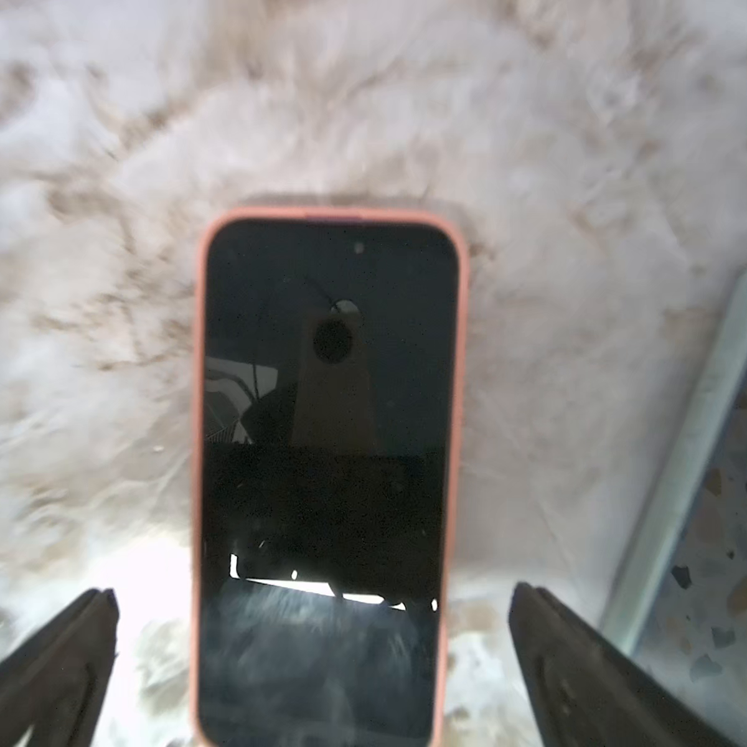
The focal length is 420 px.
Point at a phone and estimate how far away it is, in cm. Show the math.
Position in the image: (333, 294)
Opposite edges: (194, 474), (455, 484)
Size in pixels = sqrt((455 - 194)^2 + (484 - 474)^2) = 261 px
True size: about 7.3 cm
Depth = focal length * true size / size in pixels = 420 * 7.3 / 261 = 11.7 cm
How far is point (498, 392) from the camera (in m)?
0.125
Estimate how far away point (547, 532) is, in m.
0.127
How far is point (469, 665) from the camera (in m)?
0.129
